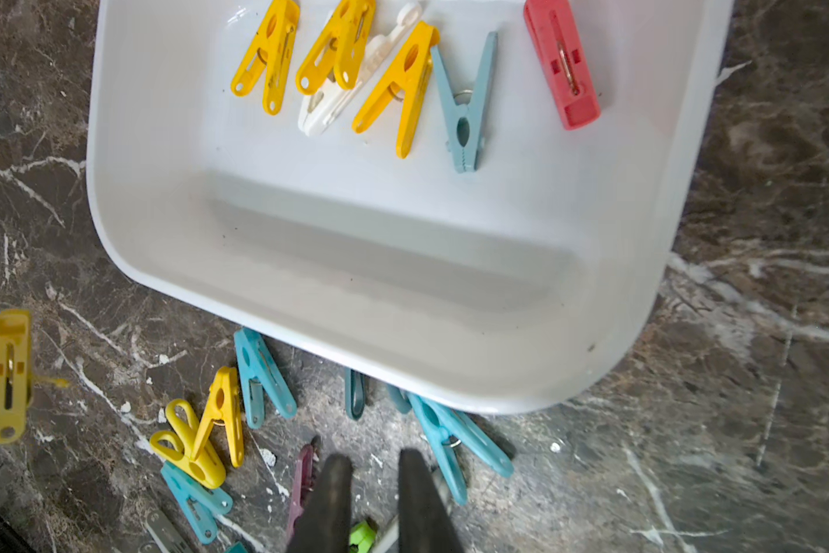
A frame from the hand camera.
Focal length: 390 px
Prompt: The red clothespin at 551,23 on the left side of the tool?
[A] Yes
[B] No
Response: B

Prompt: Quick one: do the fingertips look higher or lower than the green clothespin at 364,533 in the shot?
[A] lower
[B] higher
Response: B

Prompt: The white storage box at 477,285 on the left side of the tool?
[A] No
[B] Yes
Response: A

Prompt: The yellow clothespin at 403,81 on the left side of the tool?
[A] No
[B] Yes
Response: A

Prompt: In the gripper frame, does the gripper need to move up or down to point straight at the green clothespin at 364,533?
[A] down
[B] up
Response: A

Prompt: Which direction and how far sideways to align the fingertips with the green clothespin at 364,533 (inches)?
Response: 0.2 in to the left.

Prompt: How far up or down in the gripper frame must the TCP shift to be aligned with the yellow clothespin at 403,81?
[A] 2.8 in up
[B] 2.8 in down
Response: A

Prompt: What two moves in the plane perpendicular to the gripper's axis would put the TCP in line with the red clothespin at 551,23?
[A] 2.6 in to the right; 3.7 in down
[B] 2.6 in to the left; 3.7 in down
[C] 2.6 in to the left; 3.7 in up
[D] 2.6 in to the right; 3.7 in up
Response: D

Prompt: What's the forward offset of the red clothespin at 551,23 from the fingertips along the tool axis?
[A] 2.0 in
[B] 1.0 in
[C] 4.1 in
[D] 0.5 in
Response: C

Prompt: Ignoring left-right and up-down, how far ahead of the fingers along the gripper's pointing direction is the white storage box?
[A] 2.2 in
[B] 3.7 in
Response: B

